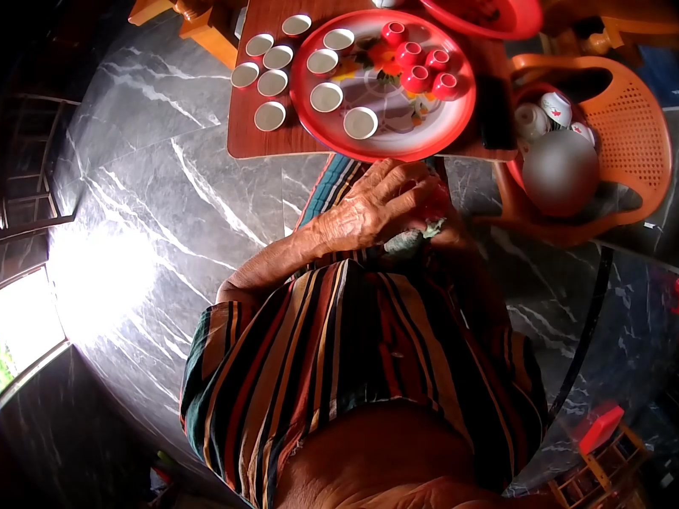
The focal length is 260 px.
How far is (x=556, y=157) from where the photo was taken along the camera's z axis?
0.461 meters

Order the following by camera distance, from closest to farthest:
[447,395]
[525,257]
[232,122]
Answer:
[447,395] < [232,122] < [525,257]

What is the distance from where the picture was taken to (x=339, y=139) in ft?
1.388

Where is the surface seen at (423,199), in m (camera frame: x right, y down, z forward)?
(0.086, -0.057, 0.255)

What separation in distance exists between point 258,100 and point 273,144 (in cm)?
10.3

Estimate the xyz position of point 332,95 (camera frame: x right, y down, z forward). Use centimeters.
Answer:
(-1.8, -28.7, 41.2)

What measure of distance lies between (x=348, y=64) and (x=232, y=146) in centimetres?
27.9

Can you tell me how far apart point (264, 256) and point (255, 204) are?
695 mm

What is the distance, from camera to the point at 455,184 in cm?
46.5

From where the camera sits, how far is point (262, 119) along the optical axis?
0.426 metres

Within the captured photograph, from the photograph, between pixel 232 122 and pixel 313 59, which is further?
pixel 232 122

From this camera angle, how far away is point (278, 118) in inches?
16.45

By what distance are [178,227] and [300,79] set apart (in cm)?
94.9

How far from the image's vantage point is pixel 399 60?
0.395 metres

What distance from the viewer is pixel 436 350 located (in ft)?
0.733

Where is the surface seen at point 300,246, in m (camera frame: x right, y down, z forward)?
(-0.049, -0.010, 0.326)

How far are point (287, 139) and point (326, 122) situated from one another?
0.079m

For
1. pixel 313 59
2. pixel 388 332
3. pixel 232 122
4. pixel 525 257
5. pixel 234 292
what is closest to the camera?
pixel 388 332

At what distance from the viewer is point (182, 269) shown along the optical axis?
1084mm

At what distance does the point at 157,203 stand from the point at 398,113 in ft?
3.811

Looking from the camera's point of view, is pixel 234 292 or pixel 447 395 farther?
pixel 234 292

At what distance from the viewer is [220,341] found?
0.795 ft

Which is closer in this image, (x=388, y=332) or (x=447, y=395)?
(x=447, y=395)
